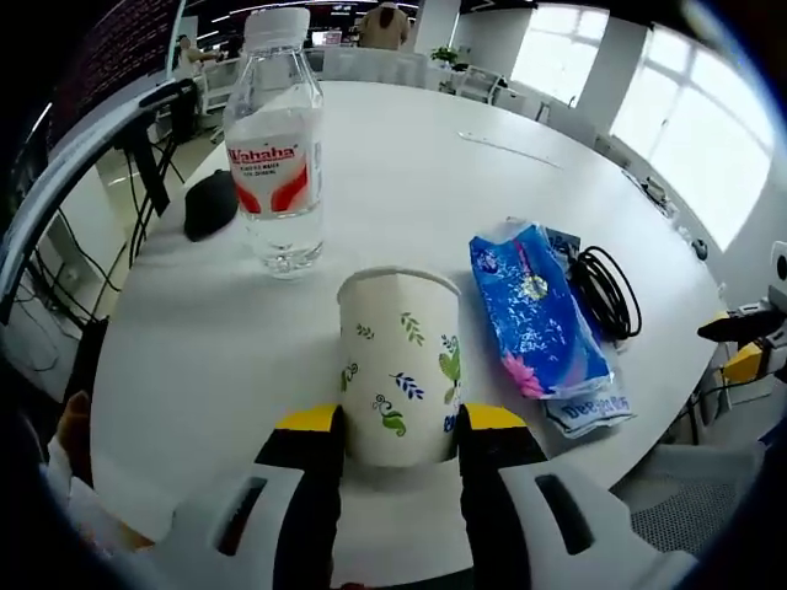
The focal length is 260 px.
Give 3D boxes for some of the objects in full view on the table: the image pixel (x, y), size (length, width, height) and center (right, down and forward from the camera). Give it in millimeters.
1. blue tissue packet: [550, 349]; [141, 65, 48]; [96, 14, 166] mm

